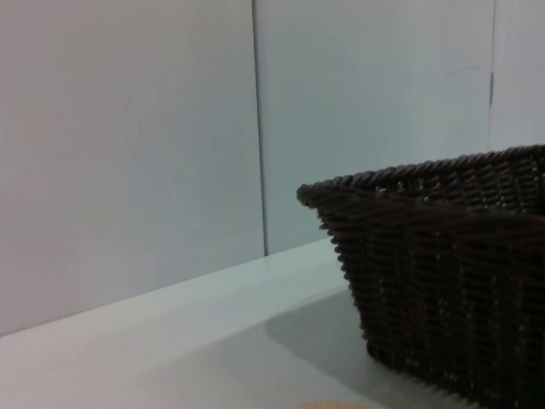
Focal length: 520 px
- the pale wall seen at (129, 153) observed depth: 15.5 inches
- the table seen at (170, 340) / the pale wall seen at (129, 153) distance: 5.6 inches
- point-to-point distance the black basket seen at (444, 281)–the point at (135, 298): 10.1 inches
- the table seen at (170, 340) depth from viewpoint: 13.8 inches
